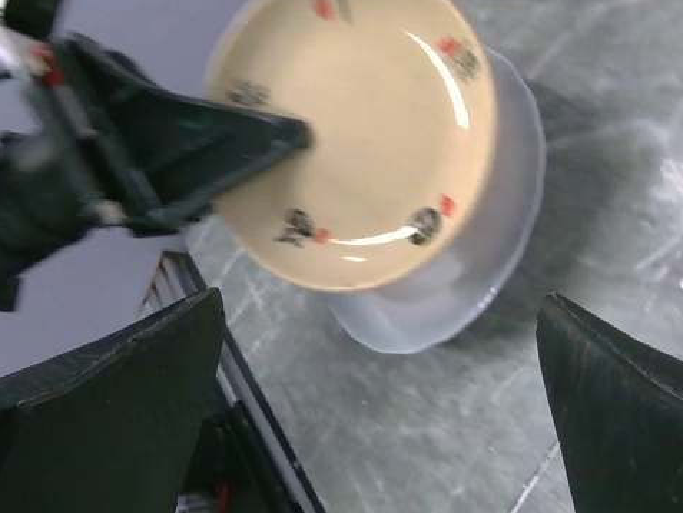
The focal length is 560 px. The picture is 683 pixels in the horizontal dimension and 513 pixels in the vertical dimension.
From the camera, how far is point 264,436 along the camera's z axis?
0.472 m

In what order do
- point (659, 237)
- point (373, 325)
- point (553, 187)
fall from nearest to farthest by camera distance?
point (659, 237) → point (553, 187) → point (373, 325)

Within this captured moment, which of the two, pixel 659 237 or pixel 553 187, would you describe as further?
pixel 553 187

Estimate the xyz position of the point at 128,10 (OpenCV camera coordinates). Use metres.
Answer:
(-0.212, -0.246, 0.573)

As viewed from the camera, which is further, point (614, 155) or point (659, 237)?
point (614, 155)

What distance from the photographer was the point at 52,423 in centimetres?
8.2

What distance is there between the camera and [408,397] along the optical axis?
1.138 feet

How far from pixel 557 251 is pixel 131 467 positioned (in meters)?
0.231

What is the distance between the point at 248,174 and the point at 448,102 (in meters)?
0.102

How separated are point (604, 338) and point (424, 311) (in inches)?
7.64

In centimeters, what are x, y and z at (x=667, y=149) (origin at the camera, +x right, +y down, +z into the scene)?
(14.8, -4.8, 24.1)

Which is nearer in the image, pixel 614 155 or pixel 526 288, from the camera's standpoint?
pixel 614 155

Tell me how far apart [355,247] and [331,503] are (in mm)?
209

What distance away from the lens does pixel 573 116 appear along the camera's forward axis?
0.934ft

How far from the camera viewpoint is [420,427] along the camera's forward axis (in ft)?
1.099

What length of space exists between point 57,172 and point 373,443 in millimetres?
239

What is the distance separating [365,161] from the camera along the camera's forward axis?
271 mm

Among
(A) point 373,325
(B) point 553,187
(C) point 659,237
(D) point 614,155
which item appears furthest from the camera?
(A) point 373,325

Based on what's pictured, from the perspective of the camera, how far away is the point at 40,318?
70.1 centimetres

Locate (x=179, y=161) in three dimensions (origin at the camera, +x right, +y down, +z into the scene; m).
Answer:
(-0.077, -0.046, 0.278)

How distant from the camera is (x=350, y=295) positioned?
35.2 cm

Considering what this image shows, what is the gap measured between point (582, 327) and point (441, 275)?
0.569 ft

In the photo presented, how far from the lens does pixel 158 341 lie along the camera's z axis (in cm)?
11.5
